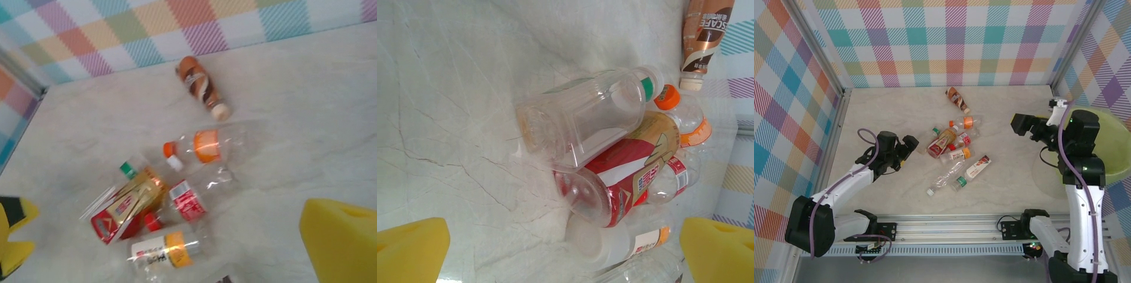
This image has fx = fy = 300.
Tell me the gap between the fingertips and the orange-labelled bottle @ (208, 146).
15.9 inches.

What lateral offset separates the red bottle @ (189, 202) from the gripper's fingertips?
2.3 inches to the right.

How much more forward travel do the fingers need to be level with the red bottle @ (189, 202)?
10.3 inches.

